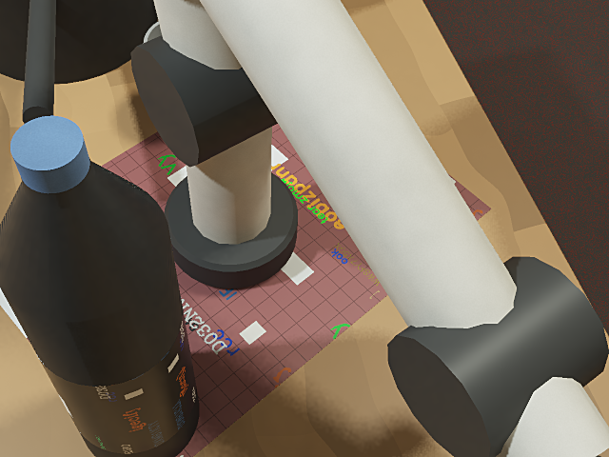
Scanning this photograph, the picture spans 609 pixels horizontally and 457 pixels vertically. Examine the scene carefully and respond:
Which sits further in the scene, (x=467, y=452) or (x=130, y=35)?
(x=130, y=35)

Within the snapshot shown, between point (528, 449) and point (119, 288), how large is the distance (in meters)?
0.23

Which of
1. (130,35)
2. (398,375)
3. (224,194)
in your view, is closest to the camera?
(398,375)

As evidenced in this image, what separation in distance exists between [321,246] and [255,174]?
12.9cm

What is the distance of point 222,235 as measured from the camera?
2.063ft

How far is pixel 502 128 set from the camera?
1814mm

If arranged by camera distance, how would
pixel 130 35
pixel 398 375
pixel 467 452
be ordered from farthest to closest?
pixel 130 35 → pixel 398 375 → pixel 467 452

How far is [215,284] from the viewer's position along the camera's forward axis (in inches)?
25.48

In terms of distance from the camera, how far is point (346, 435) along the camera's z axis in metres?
0.59

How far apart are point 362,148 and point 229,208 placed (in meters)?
0.20

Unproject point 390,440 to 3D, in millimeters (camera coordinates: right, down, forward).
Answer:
(64, 157, 590)

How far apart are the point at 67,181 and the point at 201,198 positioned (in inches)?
10.27

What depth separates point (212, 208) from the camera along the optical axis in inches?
23.62

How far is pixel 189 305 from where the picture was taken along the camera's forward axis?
0.65m

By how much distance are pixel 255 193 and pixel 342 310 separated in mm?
127

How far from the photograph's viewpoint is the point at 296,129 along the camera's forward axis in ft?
1.40

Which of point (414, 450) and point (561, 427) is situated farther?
point (414, 450)

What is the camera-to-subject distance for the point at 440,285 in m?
0.42

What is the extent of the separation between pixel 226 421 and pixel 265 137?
0.697 feet

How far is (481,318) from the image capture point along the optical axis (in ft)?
1.39

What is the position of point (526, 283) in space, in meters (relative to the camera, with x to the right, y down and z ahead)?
(0.124, 0.030, 0.443)

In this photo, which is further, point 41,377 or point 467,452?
point 41,377

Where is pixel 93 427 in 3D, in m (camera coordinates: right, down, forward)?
(-0.132, 0.125, 0.500)
